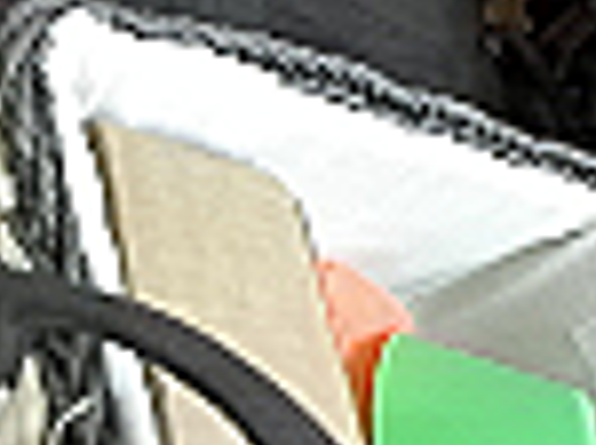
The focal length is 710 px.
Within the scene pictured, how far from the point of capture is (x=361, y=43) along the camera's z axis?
148.8 centimetres

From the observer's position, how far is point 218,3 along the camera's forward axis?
1.206 metres

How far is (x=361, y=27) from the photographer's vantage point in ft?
4.943

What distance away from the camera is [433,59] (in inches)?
66.42

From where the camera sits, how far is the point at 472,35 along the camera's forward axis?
6.149 ft
